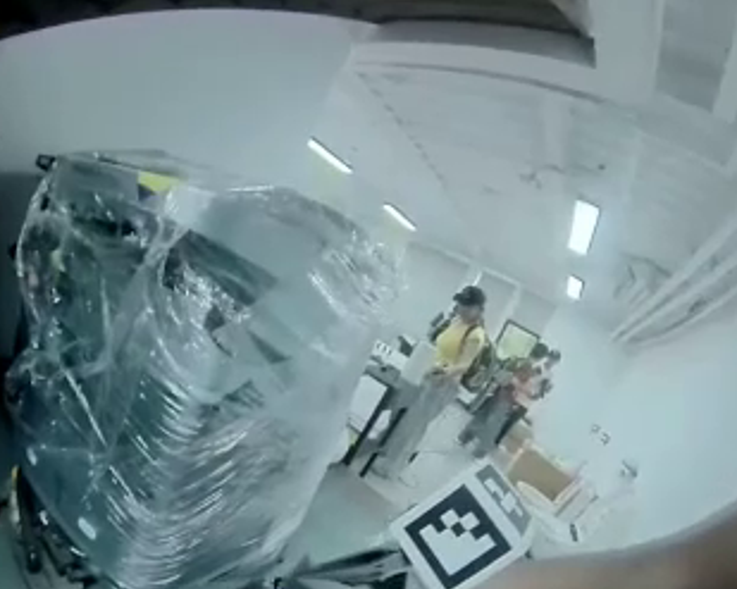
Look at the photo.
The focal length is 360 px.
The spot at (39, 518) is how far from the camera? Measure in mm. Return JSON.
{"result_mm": 539}
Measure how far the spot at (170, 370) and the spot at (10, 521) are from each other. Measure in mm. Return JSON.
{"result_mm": 934}
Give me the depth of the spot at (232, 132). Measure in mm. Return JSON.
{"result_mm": 1804}
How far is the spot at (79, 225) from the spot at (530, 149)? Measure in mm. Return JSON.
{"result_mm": 3418}
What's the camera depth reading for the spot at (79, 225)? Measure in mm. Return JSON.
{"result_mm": 452}
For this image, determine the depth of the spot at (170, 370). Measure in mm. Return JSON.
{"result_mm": 438}
